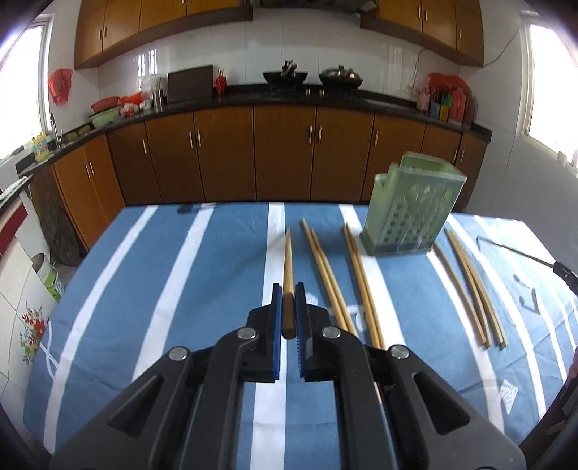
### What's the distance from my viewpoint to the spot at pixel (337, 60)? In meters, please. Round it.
It's 1.39 m away.

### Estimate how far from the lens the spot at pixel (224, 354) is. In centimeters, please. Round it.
It's about 6 cm away.

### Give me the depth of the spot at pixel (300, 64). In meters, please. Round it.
The spot at pixel (300, 64) sits about 1.42 m away.

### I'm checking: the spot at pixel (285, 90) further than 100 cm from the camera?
Yes

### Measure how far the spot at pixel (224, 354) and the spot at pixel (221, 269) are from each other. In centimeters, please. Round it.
About 24 cm, straight-line.

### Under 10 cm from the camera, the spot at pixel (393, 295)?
No

